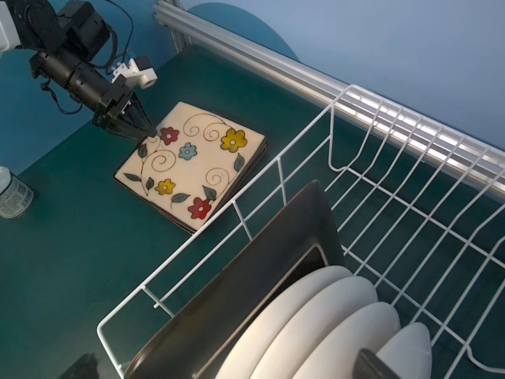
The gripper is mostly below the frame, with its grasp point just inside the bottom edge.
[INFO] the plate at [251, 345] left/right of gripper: Right
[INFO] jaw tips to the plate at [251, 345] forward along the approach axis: 74 mm
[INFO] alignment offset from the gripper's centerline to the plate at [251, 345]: Right: 25 mm, down: 86 mm
